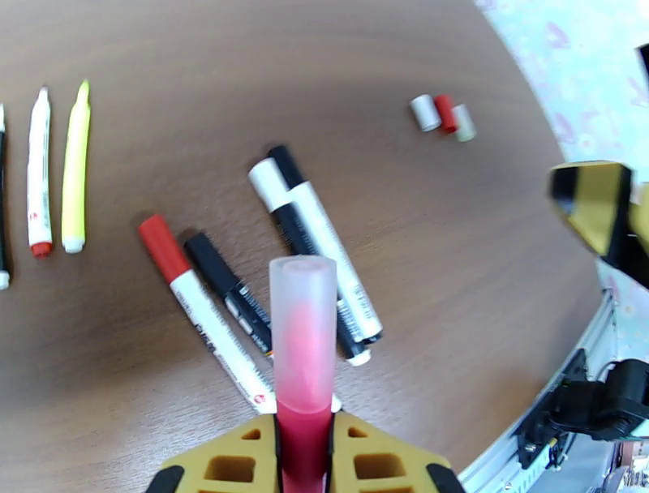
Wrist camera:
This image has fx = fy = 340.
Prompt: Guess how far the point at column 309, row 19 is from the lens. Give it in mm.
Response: 271 millimetres

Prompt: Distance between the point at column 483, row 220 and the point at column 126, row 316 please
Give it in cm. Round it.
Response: 31 centimetres

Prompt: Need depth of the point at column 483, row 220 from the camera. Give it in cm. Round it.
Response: 30 centimetres

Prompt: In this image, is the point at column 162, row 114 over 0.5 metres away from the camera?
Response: No

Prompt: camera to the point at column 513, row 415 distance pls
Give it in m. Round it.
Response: 0.28 metres

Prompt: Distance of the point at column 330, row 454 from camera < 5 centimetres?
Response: No

